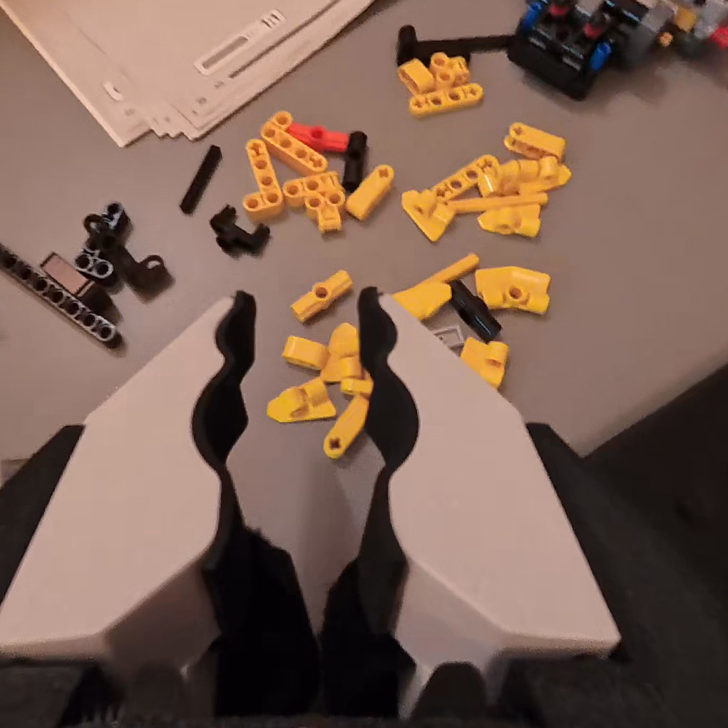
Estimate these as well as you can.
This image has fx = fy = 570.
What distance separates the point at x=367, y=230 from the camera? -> Around 227 mm.
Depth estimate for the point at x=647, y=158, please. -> Around 246 mm.
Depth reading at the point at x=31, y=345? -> Around 203 mm.
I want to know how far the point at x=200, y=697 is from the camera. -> Around 167 mm.
